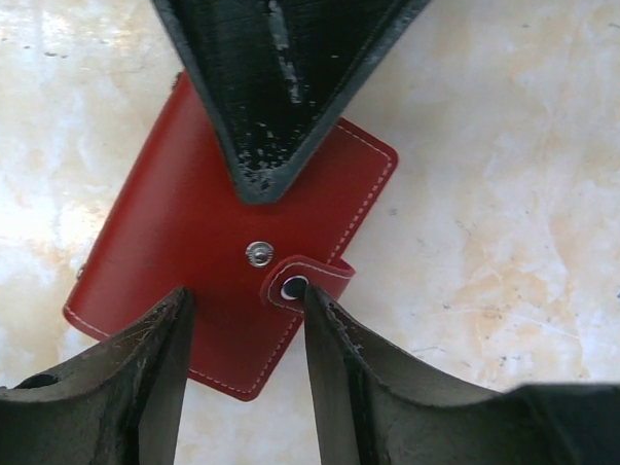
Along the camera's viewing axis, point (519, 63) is 7 inches out.
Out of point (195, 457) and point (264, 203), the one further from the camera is point (195, 457).
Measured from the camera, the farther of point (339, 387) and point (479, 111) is point (479, 111).
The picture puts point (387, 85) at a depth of 6 inches.
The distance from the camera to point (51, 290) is 6 inches.
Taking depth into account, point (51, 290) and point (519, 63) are 8 inches apart.
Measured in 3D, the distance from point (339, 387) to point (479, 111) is 5 inches.
